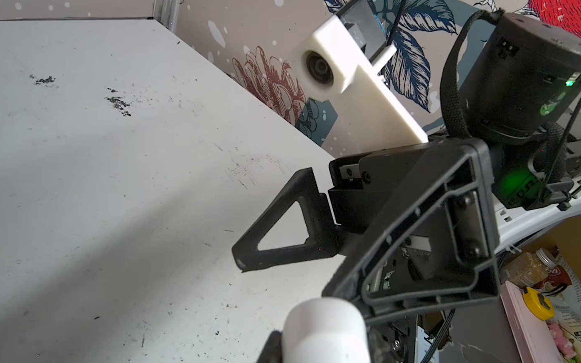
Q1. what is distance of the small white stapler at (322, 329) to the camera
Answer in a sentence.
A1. The z-distance from the camera to the small white stapler at (322, 329) is 7 centimeters.

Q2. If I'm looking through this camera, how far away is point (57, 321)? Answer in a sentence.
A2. From the lens, point (57, 321) is about 27 centimeters away.

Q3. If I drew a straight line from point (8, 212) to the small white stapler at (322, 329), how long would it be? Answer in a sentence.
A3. The distance of point (8, 212) from the small white stapler at (322, 329) is about 38 centimeters.

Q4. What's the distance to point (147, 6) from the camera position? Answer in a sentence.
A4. In camera coordinates, point (147, 6) has a depth of 74 centimeters.

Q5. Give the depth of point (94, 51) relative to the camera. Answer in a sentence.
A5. Relative to the camera, point (94, 51) sits at a depth of 55 centimeters.

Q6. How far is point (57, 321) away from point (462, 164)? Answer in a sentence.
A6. Between point (57, 321) and point (462, 164), the distance is 34 centimeters.

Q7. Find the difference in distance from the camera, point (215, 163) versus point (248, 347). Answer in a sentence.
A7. The depth offset of point (215, 163) relative to point (248, 347) is 17 centimeters.

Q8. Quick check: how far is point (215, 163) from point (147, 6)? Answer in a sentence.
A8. The segment joining point (215, 163) and point (147, 6) has a length of 50 centimeters.

